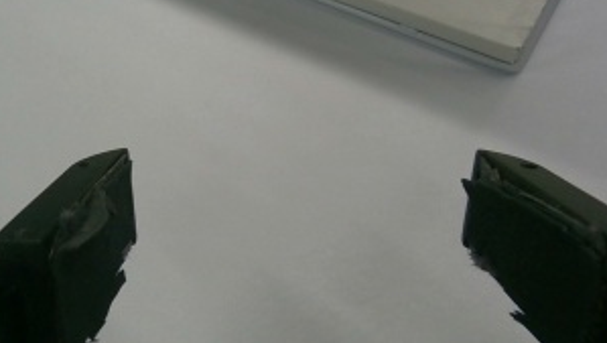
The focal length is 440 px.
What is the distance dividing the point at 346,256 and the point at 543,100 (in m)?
0.124

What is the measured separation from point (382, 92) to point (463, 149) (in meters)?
0.048

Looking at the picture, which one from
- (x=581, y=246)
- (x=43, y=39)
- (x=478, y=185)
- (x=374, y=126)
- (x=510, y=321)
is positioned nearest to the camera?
(x=581, y=246)

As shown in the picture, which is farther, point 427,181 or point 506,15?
point 506,15

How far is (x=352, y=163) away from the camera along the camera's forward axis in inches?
7.98

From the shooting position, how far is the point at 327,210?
190mm

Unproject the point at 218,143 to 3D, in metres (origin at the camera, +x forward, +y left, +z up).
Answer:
(0.211, 0.042, 0.014)

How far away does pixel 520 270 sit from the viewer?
0.085 m

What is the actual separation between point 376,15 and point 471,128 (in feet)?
0.276

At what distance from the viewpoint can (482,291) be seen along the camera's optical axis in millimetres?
172

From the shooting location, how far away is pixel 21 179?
7.94 inches

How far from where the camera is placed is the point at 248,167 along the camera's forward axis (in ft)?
0.666

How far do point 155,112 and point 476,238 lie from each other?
174 mm

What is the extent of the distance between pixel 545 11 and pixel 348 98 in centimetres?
9.8

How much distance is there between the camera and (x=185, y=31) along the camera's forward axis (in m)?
0.254

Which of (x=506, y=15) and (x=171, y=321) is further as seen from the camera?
(x=506, y=15)

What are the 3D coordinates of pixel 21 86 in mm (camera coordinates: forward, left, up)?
(234, 160, 48)

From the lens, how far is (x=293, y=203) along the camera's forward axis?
0.193 metres

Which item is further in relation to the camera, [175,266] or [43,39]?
[43,39]

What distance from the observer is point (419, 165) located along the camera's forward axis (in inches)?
7.91

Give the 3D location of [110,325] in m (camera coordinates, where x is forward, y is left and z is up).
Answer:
(0.167, 0.075, -0.060)

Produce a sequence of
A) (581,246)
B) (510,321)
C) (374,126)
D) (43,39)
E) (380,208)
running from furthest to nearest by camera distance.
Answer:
(43,39)
(374,126)
(380,208)
(510,321)
(581,246)

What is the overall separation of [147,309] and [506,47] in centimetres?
20.3
